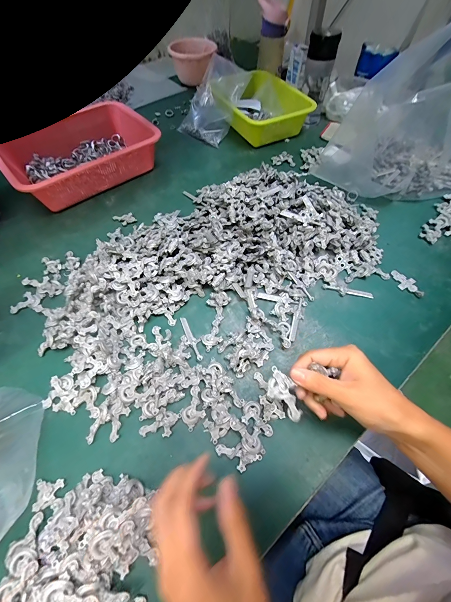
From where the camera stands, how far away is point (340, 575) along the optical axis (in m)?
0.300

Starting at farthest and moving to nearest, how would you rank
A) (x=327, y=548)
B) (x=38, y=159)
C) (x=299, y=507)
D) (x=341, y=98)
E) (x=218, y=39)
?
(x=218, y=39), (x=341, y=98), (x=38, y=159), (x=327, y=548), (x=299, y=507)

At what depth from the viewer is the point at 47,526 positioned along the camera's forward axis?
27.2 centimetres

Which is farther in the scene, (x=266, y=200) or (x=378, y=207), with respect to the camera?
(x=378, y=207)

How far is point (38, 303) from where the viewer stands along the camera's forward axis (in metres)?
0.422

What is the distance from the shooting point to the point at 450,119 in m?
0.470

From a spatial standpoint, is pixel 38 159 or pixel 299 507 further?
pixel 38 159

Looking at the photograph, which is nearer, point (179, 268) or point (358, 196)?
point (179, 268)

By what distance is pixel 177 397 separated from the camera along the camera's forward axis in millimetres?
337

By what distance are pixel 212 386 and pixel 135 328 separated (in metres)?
0.147

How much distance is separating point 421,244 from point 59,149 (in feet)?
2.649

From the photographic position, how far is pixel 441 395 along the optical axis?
1.077 m

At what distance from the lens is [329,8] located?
1.744 metres

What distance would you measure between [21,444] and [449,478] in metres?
0.454

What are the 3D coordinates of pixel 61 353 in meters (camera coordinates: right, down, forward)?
(-0.238, 0.077, 0.385)

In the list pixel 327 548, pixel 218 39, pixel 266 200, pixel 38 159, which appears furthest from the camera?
pixel 218 39

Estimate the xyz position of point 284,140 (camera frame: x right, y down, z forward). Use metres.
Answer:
(0.157, -0.428, 0.707)

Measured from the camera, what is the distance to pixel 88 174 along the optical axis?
1.943ft

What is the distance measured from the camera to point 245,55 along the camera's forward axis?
116.4 cm

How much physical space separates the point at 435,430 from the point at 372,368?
0.259ft

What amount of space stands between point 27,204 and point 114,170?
7.58 inches

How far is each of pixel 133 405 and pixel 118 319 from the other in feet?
0.427

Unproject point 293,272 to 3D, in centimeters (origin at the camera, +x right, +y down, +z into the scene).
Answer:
(11.3, -4.7, 44.4)
